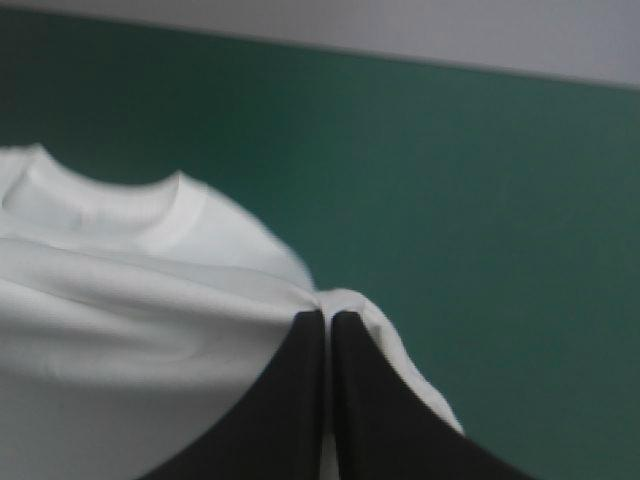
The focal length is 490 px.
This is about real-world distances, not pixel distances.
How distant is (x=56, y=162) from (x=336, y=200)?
26.4 centimetres

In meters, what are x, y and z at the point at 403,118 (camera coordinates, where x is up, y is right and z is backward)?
(0.094, 0.081, -0.473)

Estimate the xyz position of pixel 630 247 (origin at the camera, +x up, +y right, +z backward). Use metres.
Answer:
(-0.025, 0.255, -0.408)

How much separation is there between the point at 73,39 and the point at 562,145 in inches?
20.02

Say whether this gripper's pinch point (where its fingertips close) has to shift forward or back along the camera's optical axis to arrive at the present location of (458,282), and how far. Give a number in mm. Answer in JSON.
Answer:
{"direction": "forward", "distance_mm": 279}

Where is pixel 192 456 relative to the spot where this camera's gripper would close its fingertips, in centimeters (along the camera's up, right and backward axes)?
(0.1, -1.8, 5.8)

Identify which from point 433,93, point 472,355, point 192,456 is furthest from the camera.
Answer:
point 433,93

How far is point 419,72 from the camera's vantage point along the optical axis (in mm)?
495

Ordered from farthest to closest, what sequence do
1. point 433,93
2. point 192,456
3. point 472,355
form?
1. point 433,93
2. point 472,355
3. point 192,456

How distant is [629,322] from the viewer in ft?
1.253

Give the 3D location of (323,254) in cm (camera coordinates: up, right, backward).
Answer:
(-3.2, 0.4, -41.8)

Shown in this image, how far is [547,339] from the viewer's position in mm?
379

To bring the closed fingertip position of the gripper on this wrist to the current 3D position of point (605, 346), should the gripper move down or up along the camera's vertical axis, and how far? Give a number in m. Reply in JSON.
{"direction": "down", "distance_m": 0.065}

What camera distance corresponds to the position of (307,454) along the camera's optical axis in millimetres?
66

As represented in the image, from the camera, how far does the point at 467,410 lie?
14.23 inches

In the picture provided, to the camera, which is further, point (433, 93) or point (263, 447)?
point (433, 93)

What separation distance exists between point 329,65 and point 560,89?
22.5 cm

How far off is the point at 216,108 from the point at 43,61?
20.0cm

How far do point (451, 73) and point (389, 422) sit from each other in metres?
0.470

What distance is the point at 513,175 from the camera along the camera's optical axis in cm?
44.1

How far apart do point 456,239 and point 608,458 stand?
0.186m

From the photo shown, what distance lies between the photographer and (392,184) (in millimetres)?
444

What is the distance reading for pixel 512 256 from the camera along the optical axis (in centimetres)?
40.9

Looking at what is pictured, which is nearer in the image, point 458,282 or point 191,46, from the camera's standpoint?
point 458,282

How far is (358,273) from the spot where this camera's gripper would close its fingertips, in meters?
0.289

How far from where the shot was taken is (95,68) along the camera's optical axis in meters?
0.518
